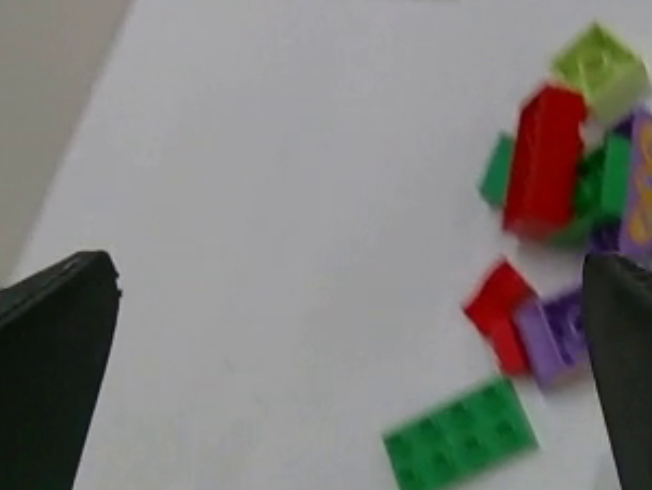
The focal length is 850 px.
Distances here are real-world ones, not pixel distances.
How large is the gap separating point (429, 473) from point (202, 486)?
129 millimetres

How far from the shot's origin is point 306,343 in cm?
43.5

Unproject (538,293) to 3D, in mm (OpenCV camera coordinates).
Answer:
(95, 22, 379)

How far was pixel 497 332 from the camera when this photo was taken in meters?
0.370

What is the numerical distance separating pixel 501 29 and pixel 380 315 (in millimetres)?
162

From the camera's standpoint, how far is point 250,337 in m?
0.455

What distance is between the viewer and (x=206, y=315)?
1.556 feet

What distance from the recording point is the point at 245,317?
1.510 ft

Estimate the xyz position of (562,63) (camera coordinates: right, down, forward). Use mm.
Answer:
(112, -86, 392)

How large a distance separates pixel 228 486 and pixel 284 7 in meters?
0.283

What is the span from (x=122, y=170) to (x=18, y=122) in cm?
7.3

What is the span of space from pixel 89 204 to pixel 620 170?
0.350 m

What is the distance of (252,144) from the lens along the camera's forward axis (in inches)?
19.64

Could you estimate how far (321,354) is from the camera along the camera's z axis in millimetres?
428

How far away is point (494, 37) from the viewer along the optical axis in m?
0.435

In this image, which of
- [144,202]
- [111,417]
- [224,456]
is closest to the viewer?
[224,456]

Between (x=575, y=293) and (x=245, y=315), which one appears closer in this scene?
(x=575, y=293)

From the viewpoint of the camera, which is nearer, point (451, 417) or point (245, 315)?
point (451, 417)

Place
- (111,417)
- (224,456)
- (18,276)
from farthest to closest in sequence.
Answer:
1. (18,276)
2. (111,417)
3. (224,456)

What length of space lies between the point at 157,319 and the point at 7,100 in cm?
17.6

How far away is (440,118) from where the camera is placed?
1.431 feet

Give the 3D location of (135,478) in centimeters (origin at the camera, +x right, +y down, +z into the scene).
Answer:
(-10.0, 12.2, 46.4)

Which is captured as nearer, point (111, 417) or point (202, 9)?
point (111, 417)
